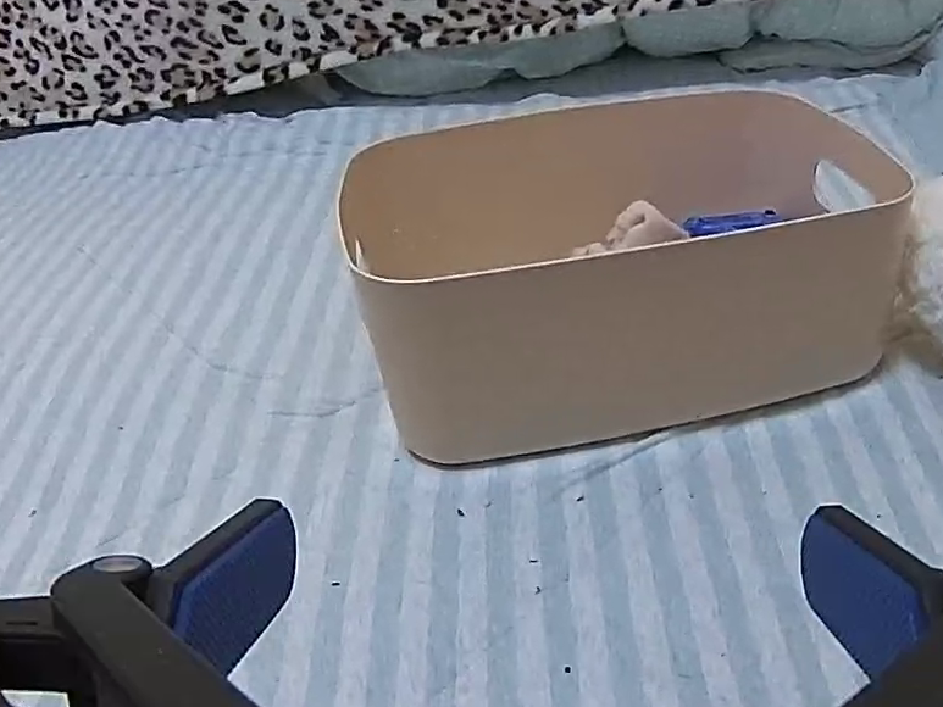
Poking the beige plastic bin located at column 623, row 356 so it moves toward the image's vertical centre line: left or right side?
right
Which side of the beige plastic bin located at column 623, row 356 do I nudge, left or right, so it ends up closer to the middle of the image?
right
